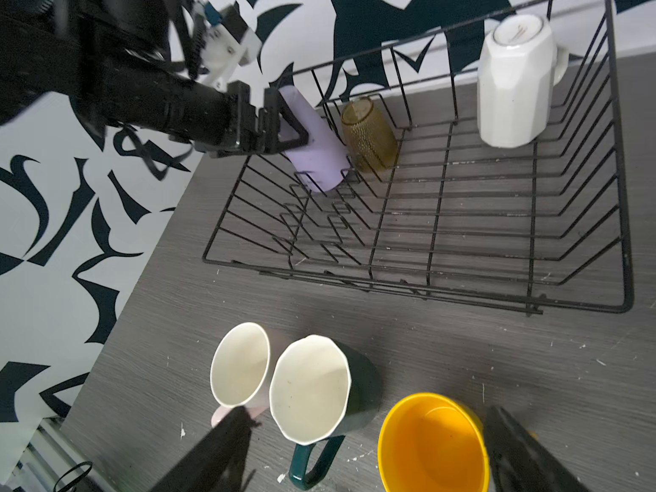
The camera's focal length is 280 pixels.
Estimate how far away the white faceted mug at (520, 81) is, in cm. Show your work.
Real span ≈ 8.4 cm
Opposite edges: (477, 80), (557, 82)
Apparent span = √((557 − 477)² + (82 − 80)²) = 80 px
Depth = focal length × real span ÷ apparent span = 280 × 8.4 ÷ 80 = 29.4 cm
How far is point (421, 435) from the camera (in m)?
0.289
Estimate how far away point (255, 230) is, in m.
0.546
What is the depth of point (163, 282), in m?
0.596
